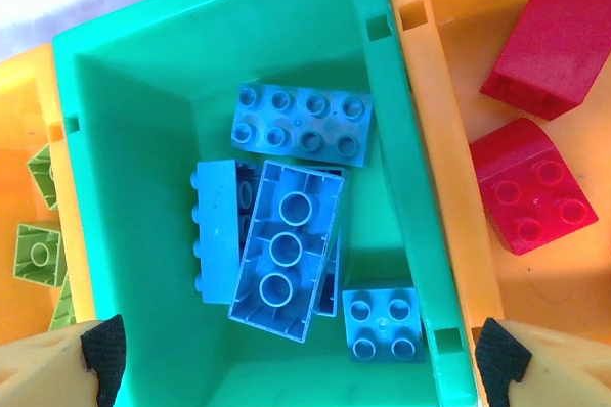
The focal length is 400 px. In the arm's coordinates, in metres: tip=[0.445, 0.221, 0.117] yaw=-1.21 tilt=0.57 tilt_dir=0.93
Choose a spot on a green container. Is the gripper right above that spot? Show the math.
Green container: pixel (409, 143)
Where the gripper would land: (367, 266)
Error right in the picture ~ 0.023 m
Error up in the picture ~ 0.048 m
Picture right, in the arm's axes = (cos(yaw), sin(yaw)) = (cos(-1.21), sin(-1.21)) = (0.353, -0.936)
Picture up, in the arm's axes = (-sin(yaw), cos(yaw)) = (0.936, 0.353)
Move = error right * picture right + error up * picture up = 0.023 * (0.353, -0.936) + 0.048 * (0.936, 0.353) = (0.053, -0.005) m
Goal = tip + move = (0.445, 0.221) + (0.053, -0.005) = (0.498, 0.216) m
Length of the move = sqrt(0.053**2 + (-0.005)**2) = 0.053 m
Lined up (within 0.02 m)? 0.053 >= 0.02, so no
